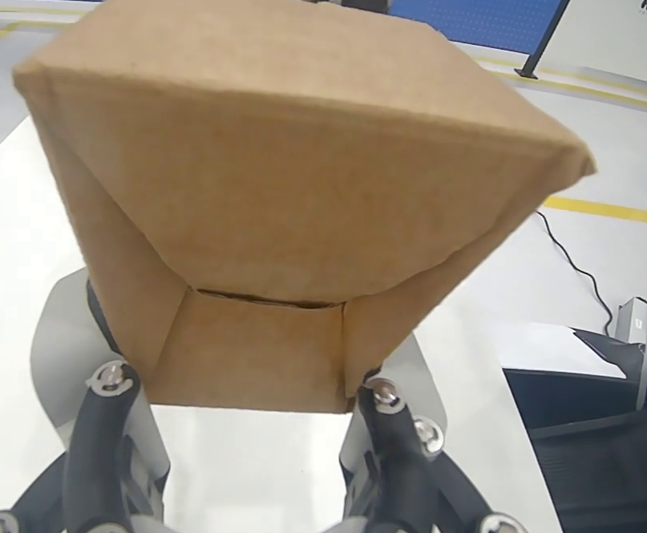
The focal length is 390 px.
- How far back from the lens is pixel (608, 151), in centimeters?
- 247.8 cm
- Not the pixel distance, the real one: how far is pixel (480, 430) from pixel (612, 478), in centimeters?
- 47.2 cm
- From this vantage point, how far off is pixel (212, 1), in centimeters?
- 7.7 cm
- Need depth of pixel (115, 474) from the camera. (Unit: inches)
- 2.4 in
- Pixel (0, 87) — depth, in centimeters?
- 175.6 cm
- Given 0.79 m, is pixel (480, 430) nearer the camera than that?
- yes
